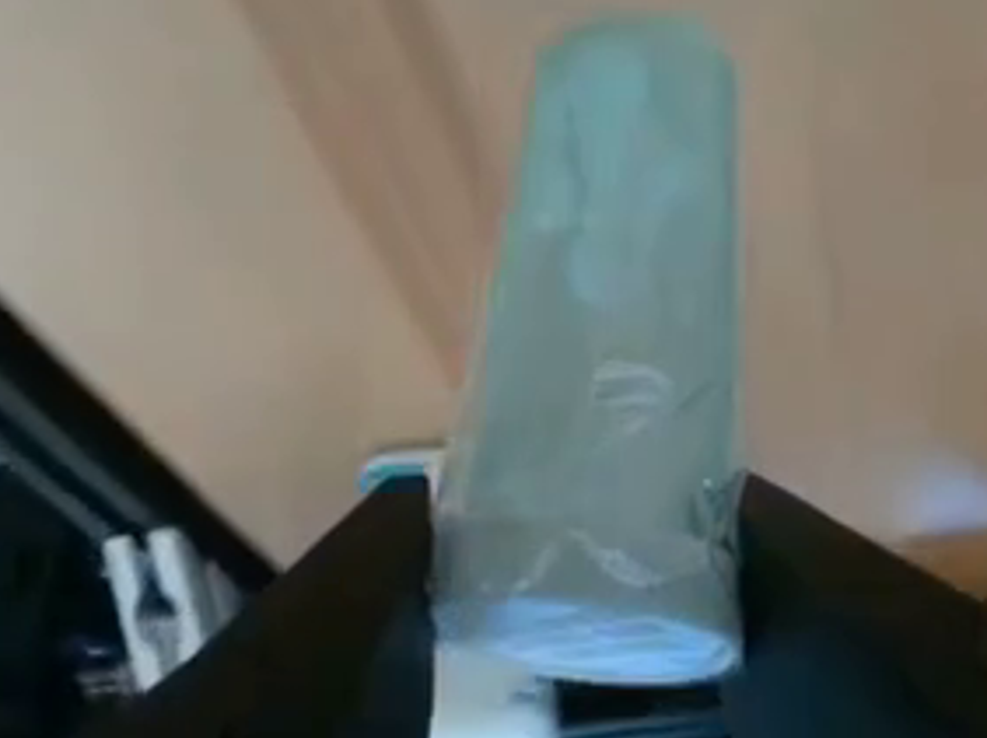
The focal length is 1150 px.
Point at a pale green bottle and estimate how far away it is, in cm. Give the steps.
Location: (586, 341)
Endpoints: (474, 351), (740, 351)
Span in pixels = 740 − 474 = 266 px
Physical span ≈ 2.4 cm
Distance from the camera = focal length × physical span ÷ span in pixels = 1150 × 2.4 ÷ 266 = 10.4 cm
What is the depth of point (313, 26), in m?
0.157
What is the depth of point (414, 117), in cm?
16.9
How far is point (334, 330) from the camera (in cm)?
21.0
